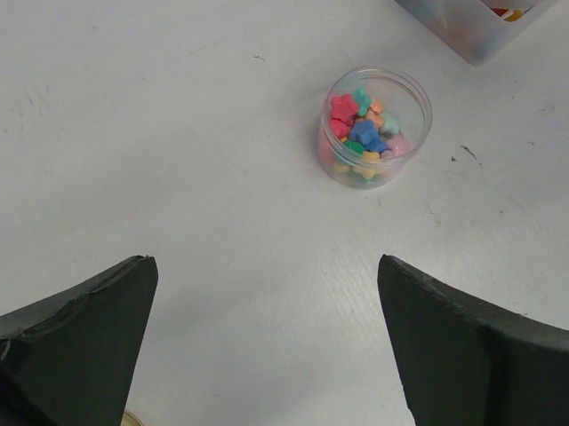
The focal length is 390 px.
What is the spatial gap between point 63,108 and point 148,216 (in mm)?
148

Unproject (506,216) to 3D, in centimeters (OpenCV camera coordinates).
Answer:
(18.8, 0.3, 33.4)

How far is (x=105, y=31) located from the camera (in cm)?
39.4

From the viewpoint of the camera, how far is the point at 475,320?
8.4cm

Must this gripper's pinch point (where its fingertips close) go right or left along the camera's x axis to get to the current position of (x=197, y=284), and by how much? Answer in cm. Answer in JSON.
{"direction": "left", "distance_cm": 6.6}

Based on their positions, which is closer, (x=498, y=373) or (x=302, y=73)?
(x=498, y=373)

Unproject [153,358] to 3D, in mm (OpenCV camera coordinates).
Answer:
(-108, 120, 311)

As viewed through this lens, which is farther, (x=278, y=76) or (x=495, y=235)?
(x=278, y=76)

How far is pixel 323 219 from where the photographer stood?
337mm

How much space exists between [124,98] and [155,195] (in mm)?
109

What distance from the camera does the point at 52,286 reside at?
0.328m

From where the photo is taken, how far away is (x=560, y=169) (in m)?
0.343

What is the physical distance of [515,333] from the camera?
0.244 ft

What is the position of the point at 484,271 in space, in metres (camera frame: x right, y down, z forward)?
(0.165, 0.048, 0.323)

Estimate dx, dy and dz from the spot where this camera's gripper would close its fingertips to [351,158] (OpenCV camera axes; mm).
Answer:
(57, -60, 141)

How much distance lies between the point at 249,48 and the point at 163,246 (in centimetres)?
21.1

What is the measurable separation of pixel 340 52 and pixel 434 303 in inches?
13.11

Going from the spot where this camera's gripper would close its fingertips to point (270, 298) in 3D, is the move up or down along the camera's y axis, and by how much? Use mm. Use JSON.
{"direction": "down", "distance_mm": 51}

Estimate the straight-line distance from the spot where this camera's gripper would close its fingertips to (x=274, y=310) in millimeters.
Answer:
180

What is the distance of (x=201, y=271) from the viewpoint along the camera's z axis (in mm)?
328

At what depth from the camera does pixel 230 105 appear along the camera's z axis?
0.368 meters

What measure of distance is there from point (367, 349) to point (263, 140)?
0.201 metres

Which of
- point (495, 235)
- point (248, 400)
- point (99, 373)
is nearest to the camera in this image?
point (99, 373)

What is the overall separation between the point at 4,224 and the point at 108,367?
0.321 meters

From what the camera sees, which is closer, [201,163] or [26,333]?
[26,333]

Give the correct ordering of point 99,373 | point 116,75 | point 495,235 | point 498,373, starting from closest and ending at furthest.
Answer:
point 498,373 < point 99,373 < point 495,235 < point 116,75

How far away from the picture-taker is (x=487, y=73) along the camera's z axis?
369 mm
